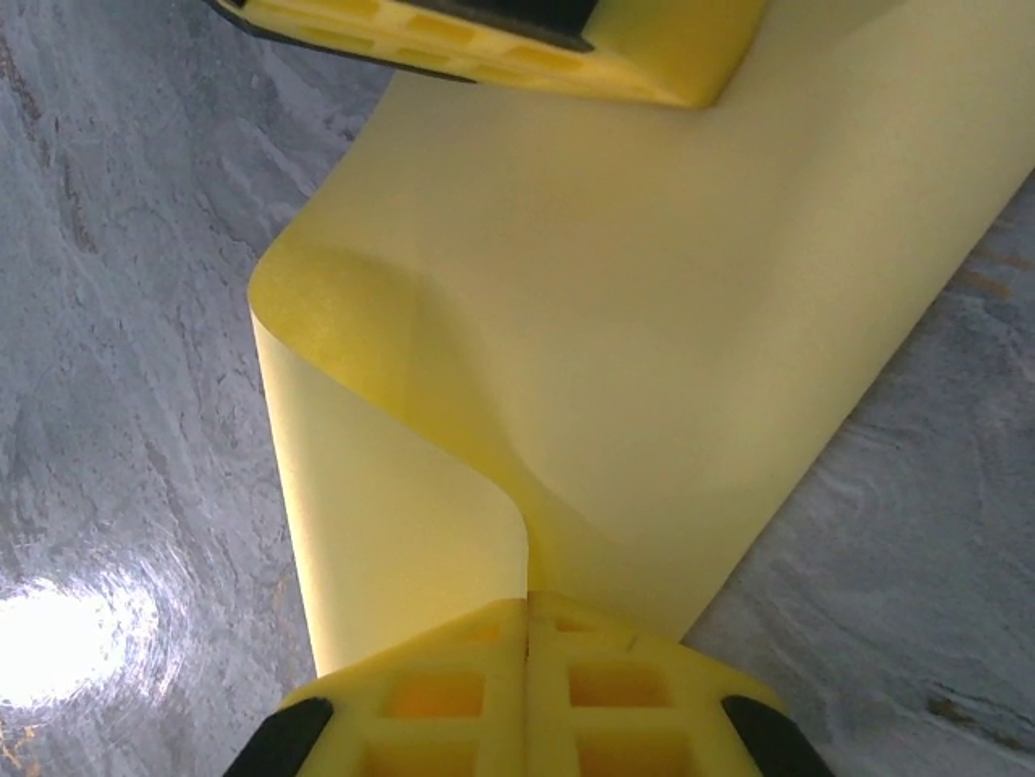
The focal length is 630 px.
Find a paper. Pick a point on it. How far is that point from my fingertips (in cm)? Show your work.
Where the fingertips would meet: at (526, 628), depth ≈ 9.3 cm
Paper: at (680, 324), depth ≈ 9.0 cm
Ahead = object depth − fingertip depth = 9.0 − 9.3 = -0.3 cm
Right of the fingertips ≈ 2.2 cm
Down from the fingertips ≈ -4.5 cm
Straight-line distance = √(ahead² + right² + down²) = √((-0.3)² + 2.2² + (-4.5)²) = 5.0 cm
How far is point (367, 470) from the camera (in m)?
0.118
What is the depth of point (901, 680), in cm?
7.9
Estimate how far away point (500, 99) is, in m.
0.105
